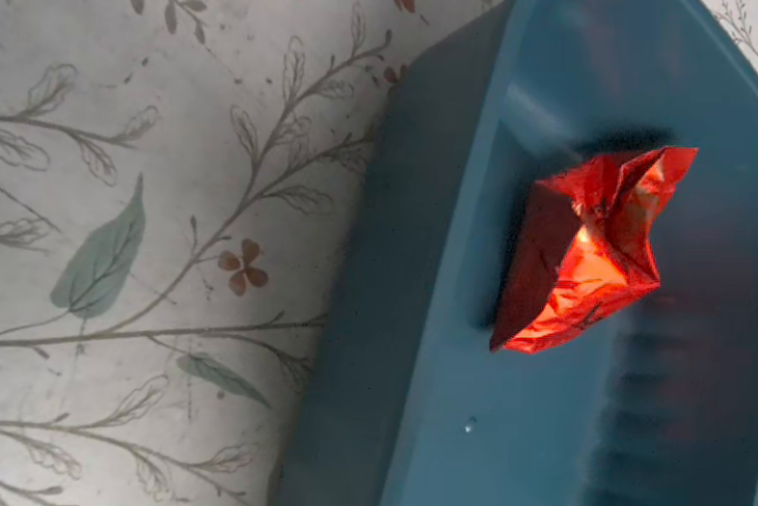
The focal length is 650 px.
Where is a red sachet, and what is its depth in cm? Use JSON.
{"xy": [584, 267], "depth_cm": 20.4}
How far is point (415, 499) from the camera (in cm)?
21.5
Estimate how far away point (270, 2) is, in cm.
17.7
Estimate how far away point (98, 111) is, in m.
0.15
